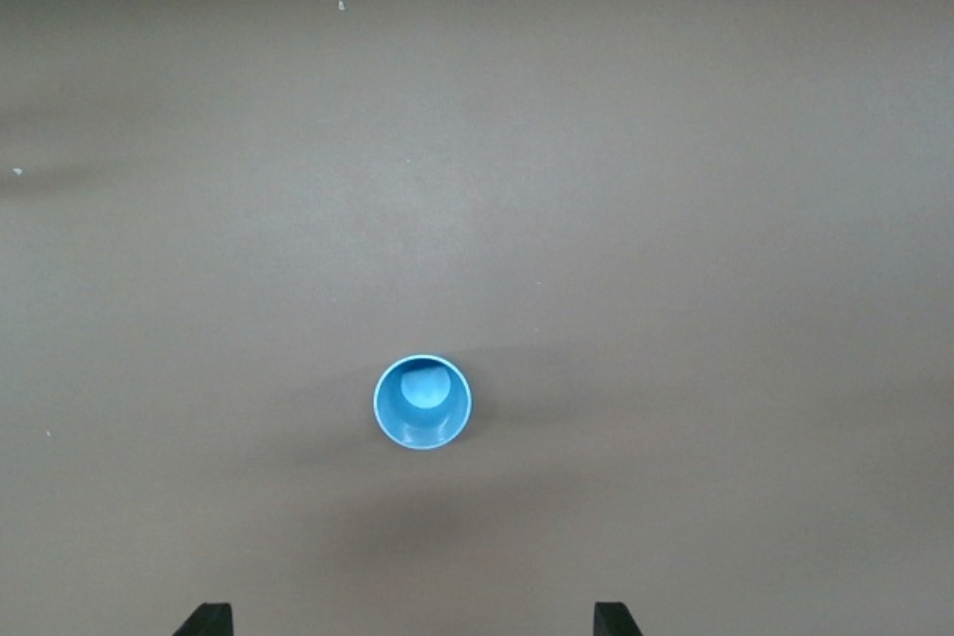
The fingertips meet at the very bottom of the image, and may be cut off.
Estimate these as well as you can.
The blue cup: how far in front of the fingers, along the direction the hand points?
a: 4.7 cm b: 9.7 cm c: 42.1 cm d: 20.2 cm
Answer:
c: 42.1 cm
